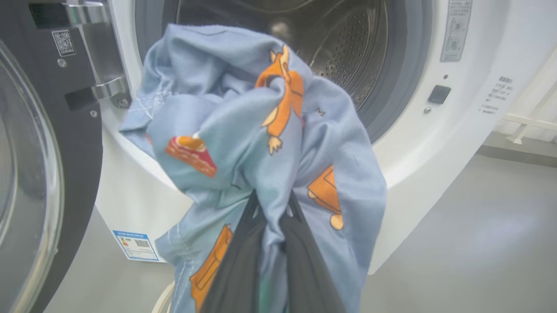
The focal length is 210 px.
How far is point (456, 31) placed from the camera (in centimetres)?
21.8

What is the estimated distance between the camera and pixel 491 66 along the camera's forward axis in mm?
224

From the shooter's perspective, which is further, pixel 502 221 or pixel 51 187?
pixel 502 221

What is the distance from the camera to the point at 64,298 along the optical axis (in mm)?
384

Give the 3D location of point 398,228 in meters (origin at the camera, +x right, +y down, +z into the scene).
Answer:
(0.226, 0.144, 0.393)

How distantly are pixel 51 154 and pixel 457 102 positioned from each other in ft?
1.281

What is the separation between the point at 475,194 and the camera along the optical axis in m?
0.870

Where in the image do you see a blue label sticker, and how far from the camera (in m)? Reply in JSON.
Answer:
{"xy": [136, 245], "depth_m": 0.413}

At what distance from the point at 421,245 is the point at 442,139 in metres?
0.493

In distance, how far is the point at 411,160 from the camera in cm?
30.9

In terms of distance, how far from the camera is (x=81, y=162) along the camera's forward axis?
0.668ft

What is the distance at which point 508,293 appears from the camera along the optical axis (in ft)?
1.686

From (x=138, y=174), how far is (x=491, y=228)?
106.7 cm

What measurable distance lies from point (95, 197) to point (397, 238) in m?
0.494

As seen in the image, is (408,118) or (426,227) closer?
(408,118)

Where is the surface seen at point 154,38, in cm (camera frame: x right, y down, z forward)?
(-13.0, -12.0, 21.5)

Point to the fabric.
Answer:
(261, 143)

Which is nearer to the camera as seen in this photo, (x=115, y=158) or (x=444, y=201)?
(x=115, y=158)

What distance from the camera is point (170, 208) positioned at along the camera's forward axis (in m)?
0.344
